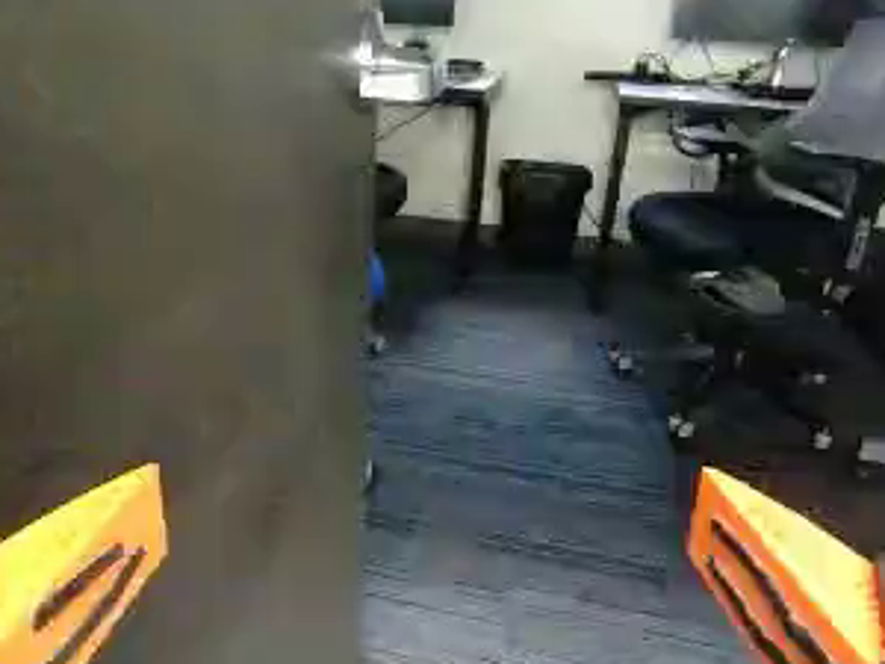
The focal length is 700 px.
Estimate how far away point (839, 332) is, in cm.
252.8
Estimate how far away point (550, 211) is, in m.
2.852
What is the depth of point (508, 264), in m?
2.988
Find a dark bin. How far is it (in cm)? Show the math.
Location: (544, 193)
Opposite edges: (502, 213), (579, 213)
Apparent span = 579 − 502 = 77 px
Real span ≈ 31.0 cm
Distance from the camera = focal length × real span ÷ apparent span = 700 × 31.0 ÷ 77 = 281.8 cm
